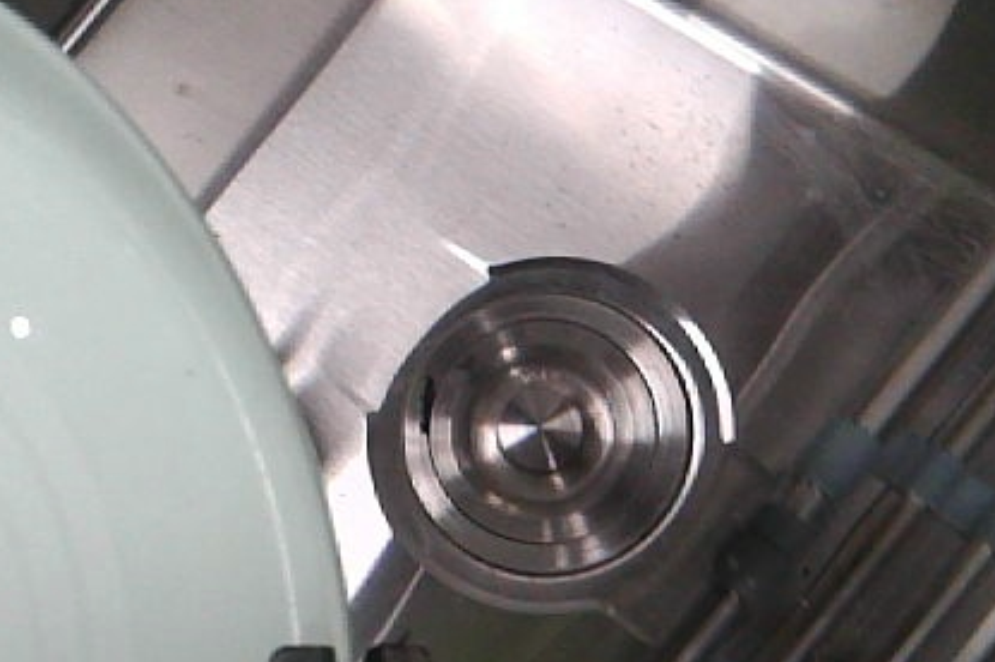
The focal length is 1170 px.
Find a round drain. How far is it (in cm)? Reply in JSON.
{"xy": [543, 428], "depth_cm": 45.3}
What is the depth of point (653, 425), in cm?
44.3
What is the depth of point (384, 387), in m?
0.474
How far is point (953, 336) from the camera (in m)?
0.282
